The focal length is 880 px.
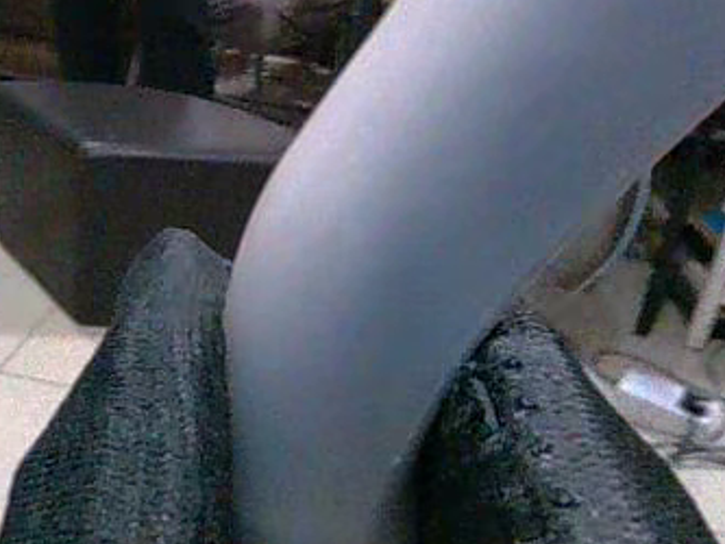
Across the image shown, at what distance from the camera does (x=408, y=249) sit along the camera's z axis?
0.068 meters

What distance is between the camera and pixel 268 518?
77mm

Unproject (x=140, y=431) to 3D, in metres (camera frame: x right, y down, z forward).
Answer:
(-0.016, 0.011, 0.062)

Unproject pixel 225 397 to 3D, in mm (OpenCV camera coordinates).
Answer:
(-12, 11, 74)

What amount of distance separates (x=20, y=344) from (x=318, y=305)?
120.6 cm

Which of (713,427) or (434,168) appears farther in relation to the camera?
(713,427)

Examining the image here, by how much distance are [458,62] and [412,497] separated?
38 mm

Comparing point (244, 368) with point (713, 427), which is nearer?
point (244, 368)

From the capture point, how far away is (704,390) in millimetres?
1361

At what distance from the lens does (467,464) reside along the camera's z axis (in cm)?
6.9

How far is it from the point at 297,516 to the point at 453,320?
22 millimetres

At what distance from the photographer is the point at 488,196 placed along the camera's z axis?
6.7 centimetres

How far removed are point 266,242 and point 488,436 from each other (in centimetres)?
2.5

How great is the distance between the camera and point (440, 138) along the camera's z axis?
0.067m

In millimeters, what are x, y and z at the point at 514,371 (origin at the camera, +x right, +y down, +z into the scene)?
(12, 8, 73)

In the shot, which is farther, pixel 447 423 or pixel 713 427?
pixel 713 427

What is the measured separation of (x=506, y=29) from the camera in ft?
0.214

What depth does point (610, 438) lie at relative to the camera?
0.069 metres

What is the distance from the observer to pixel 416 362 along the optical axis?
2.81 inches

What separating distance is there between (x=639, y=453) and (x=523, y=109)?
27 mm

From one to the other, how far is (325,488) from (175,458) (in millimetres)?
19
